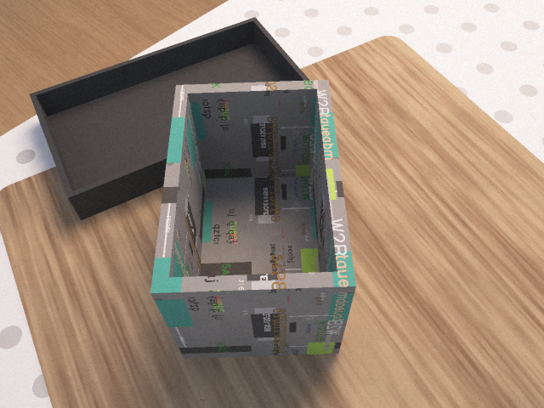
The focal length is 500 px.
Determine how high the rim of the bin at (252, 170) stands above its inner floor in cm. 8
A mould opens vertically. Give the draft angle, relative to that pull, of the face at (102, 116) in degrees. 90
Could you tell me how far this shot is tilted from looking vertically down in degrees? 35
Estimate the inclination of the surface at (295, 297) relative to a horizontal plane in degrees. 90
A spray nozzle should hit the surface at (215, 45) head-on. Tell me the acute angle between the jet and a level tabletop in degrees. 0
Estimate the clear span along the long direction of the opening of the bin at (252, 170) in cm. 12
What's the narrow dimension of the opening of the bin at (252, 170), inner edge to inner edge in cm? 7
